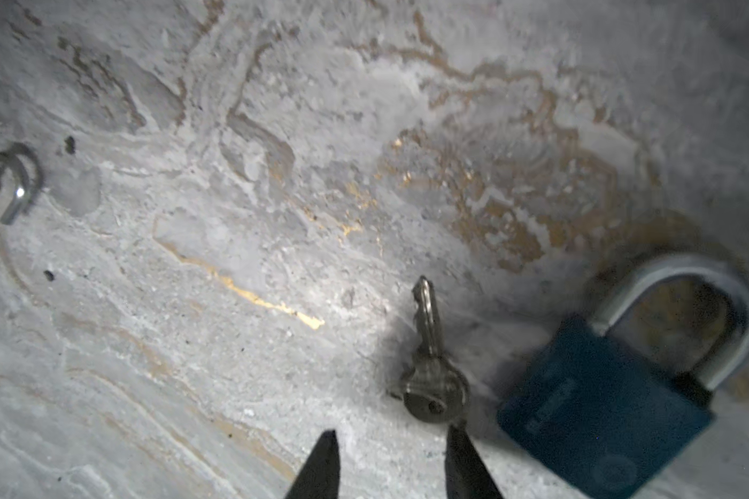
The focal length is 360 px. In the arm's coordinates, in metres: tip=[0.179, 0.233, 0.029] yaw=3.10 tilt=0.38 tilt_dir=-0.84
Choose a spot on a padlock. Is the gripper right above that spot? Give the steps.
Padlock: at (598, 414)
Going straight down, the gripper lands at: (405, 405)
Offset right in the picture: about 0.050 m
Offset up in the picture: about 0.014 m (as if seen from straight overhead; perspective puts the point's pixel below the landing spot)
Picture right, in the arm's axes = (cos(yaw), sin(yaw)) = (cos(3.10), sin(3.10)) = (-0.999, 0.042)
Picture up, in the arm's axes = (-sin(yaw), cos(yaw)) = (-0.042, -0.999)
Move = offset right * picture right + offset up * picture up = 0.050 * (-0.999, 0.042) + 0.014 * (-0.042, -0.999) = (-0.051, -0.012) m
Target = tip + move = (0.179, 0.233) + (-0.051, -0.012) = (0.128, 0.221) m
Distance to move = sqrt((-0.051)^2 + (-0.012)^2) = 0.052 m
Lined up (within 0.02 m)? 0.052 >= 0.02, so no
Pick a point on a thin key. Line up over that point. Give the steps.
Thin key: at (427, 316)
Going straight down, the gripper lands at: (405, 405)
Offset right in the picture: about 0.006 m
Offset up in the picture: about 0.027 m
Picture right, in the arm's axes = (cos(yaw), sin(yaw)) = (cos(3.10), sin(3.10)) = (-0.999, 0.042)
Picture up, in the arm's axes = (-sin(yaw), cos(yaw)) = (-0.042, -0.999)
Move = offset right * picture right + offset up * picture up = 0.006 * (-0.999, 0.042) + 0.027 * (-0.042, -0.999) = (-0.007, -0.027) m
Target = tip + move = (0.179, 0.233) + (-0.007, -0.027) = (0.172, 0.206) m
Distance to move = sqrt((-0.007)^2 + (-0.027)^2) = 0.028 m
Lined up to begin with (within 0.02 m)? 0.028 >= 0.02, so no
